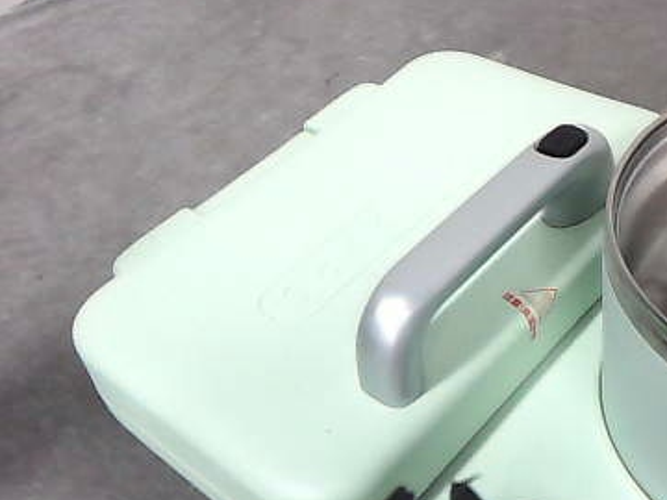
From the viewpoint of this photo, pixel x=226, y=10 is 0.757 metres away.
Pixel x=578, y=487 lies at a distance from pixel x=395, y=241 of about 0.128 metres.
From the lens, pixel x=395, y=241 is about 0.356 metres away.
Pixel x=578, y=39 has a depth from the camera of 0.615 metres.
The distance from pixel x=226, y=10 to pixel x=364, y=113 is 0.364 metres.
